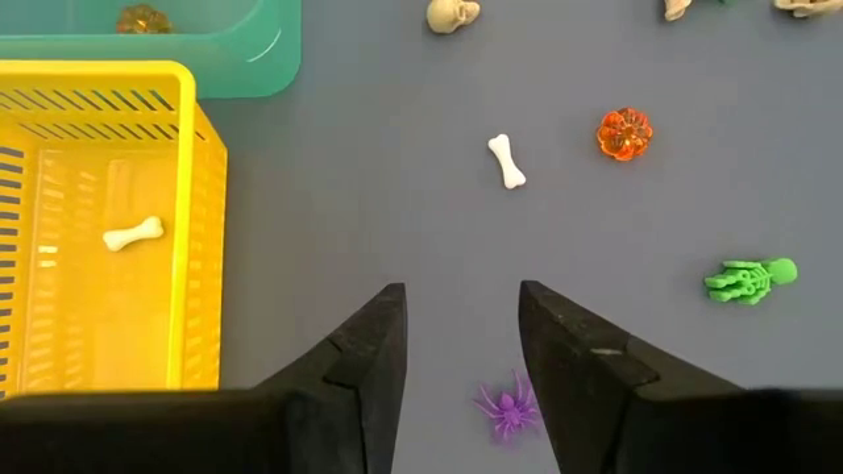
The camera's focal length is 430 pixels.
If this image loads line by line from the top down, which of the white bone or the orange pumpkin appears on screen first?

the orange pumpkin

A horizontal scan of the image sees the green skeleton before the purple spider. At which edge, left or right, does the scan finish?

left

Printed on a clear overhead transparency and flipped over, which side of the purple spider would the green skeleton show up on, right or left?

left

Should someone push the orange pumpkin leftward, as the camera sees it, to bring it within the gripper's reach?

no

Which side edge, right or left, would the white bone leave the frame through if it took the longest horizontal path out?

right

